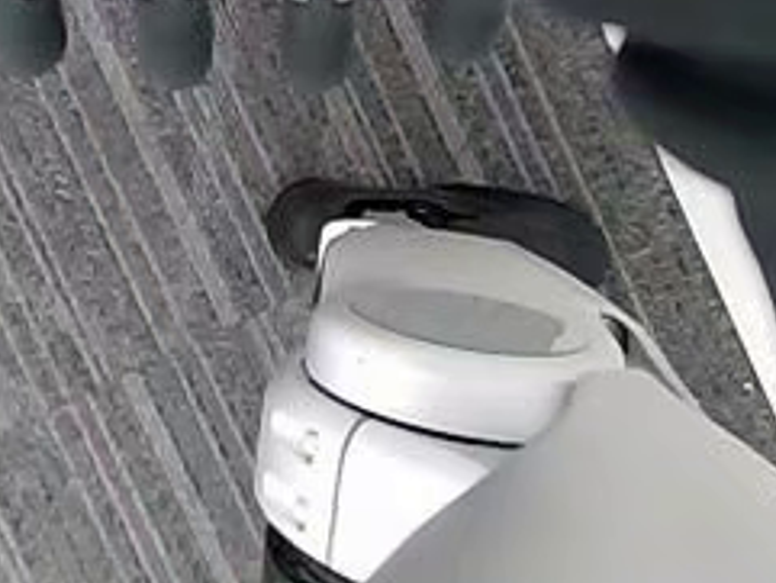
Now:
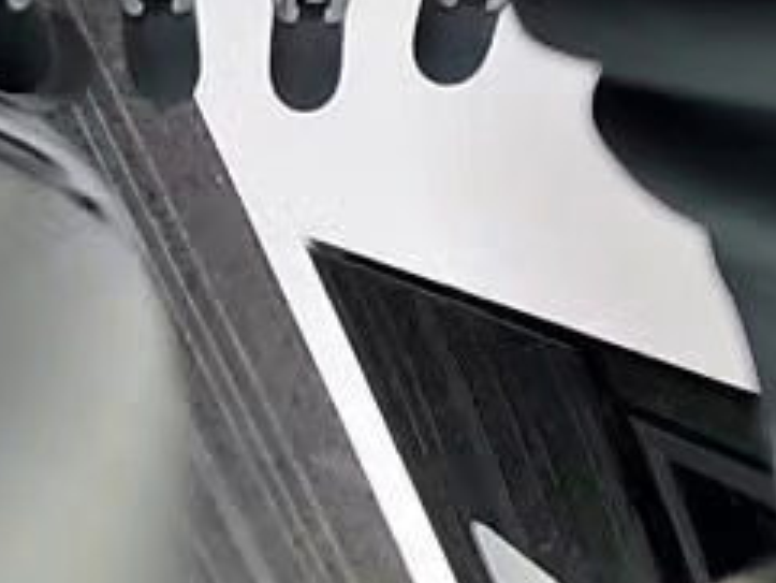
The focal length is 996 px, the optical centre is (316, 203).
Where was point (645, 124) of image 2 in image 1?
on the gripper
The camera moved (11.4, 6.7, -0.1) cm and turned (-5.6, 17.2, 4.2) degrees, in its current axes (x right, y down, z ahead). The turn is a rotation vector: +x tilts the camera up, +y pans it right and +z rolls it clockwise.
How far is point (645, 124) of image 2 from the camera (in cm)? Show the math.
Match in image 1: it moves with the camera, so can't triangulate
Depth: about 7.7 cm
